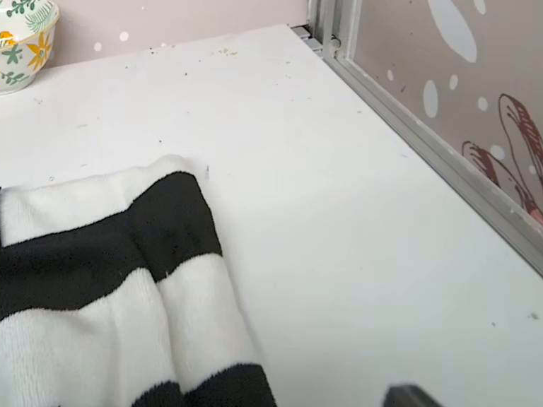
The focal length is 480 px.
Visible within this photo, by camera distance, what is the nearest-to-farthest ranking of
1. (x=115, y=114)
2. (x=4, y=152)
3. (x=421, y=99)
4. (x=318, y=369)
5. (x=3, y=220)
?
1. (x=318, y=369)
2. (x=3, y=220)
3. (x=4, y=152)
4. (x=115, y=114)
5. (x=421, y=99)

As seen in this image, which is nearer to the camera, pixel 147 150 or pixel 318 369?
pixel 318 369

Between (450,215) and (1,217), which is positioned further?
(450,215)

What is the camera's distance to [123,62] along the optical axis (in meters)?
0.428

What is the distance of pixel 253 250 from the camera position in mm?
287

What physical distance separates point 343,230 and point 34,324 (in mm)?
182

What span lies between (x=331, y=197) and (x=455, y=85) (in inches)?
6.80

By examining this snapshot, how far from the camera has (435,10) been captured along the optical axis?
42.6 centimetres

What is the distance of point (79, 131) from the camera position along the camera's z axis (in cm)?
34.9

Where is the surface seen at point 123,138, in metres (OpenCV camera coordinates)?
(-0.113, -0.046, 0.346)

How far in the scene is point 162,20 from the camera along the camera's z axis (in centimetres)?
48.0

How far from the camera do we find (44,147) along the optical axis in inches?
12.98

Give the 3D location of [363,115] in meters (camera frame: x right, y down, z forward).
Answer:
(0.066, -0.066, 0.397)

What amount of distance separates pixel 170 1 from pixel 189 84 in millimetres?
126

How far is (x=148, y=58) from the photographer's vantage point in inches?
17.19

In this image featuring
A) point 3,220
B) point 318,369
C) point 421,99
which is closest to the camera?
point 318,369

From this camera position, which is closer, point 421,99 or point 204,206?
point 204,206

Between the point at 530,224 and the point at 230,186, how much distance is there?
0.215m

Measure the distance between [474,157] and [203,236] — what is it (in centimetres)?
25.8

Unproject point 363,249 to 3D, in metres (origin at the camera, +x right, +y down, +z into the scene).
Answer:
(0.047, 0.022, 0.297)

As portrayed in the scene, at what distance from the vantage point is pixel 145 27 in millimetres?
476

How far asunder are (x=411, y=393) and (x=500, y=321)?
18.9cm

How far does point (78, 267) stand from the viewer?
255 mm
